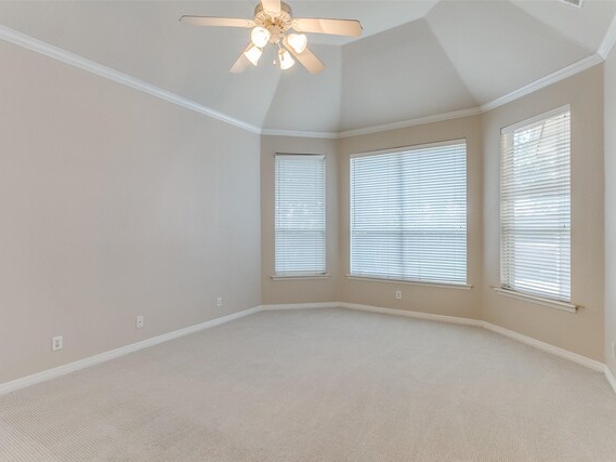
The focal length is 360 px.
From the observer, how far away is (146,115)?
3929 mm

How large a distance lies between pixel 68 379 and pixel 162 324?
115 cm

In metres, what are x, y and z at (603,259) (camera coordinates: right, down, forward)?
(2.59, 0.25, 3.27)

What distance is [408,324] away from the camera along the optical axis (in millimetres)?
4849

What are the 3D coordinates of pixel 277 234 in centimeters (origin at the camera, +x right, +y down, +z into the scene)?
(-48, 5, 564)

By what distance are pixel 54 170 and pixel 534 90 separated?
4.81m

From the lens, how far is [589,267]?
3403 millimetres

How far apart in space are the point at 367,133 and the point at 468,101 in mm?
1446

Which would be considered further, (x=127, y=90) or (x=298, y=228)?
(x=298, y=228)

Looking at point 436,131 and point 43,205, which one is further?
point 436,131

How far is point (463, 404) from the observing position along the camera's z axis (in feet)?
8.80

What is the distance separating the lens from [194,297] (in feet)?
14.8

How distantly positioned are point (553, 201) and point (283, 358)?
3.17 metres

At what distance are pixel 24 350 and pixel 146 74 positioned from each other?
281 centimetres

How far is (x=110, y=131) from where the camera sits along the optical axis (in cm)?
357

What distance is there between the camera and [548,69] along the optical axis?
366 cm

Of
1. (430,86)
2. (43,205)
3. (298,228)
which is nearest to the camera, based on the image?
(43,205)

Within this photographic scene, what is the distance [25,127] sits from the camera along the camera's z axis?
292 centimetres

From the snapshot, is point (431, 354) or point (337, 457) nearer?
point (337, 457)

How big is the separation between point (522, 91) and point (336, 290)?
3.61 m

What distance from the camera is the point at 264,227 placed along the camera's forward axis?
18.3 ft

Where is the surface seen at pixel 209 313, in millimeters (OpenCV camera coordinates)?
(-1292, 1075, 4718)

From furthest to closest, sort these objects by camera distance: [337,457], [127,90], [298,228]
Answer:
1. [298,228]
2. [127,90]
3. [337,457]
